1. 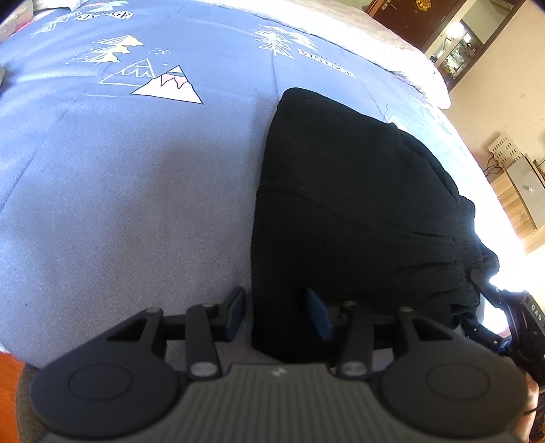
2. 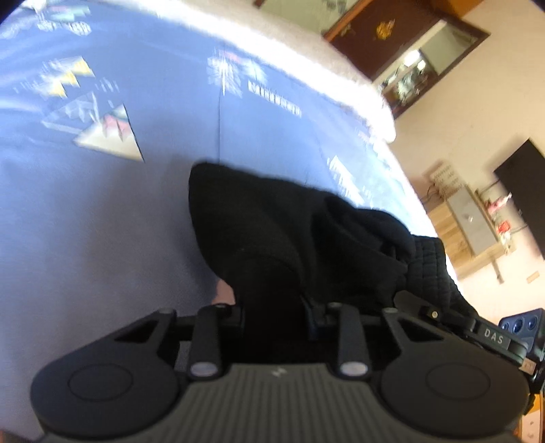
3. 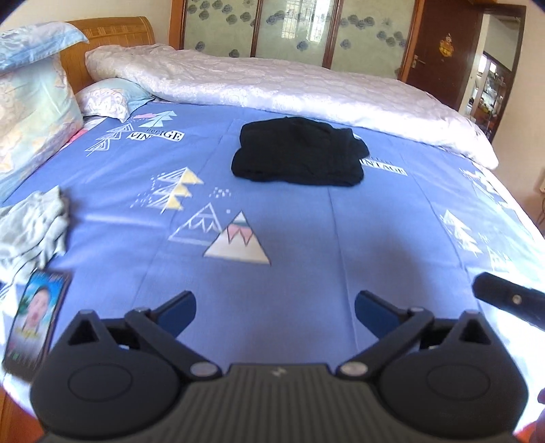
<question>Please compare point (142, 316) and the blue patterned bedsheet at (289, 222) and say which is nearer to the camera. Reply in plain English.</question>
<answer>Depth-wise, of point (142, 316) and the blue patterned bedsheet at (289, 222), the nearer is point (142, 316).</answer>
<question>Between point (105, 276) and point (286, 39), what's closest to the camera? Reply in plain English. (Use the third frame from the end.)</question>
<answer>Of the two, point (105, 276) and point (286, 39), the one nearest the camera is point (105, 276).</answer>
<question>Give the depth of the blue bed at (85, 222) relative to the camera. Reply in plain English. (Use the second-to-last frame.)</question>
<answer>The camera is separated from the blue bed at (85, 222) by 0.169 m.</answer>
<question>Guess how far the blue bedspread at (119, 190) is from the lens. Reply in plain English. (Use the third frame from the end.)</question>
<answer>From where the picture was taken, the blue bedspread at (119, 190) is about 0.160 m away.</answer>
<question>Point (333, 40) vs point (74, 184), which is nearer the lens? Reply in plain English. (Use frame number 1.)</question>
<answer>Between point (333, 40) and point (74, 184), the one that comes first in depth is point (74, 184).</answer>
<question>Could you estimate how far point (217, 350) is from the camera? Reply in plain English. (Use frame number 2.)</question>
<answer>The image puts point (217, 350) at a depth of 0.068 m.</answer>
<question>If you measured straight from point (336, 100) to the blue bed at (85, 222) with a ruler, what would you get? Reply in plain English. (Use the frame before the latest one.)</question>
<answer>The estimated distance from the blue bed at (85, 222) to point (336, 100) is 0.916 m.</answer>
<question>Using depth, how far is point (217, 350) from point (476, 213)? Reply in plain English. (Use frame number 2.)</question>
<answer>Point (476, 213) lies at a distance from point (217, 350) of about 1.410 m.</answer>
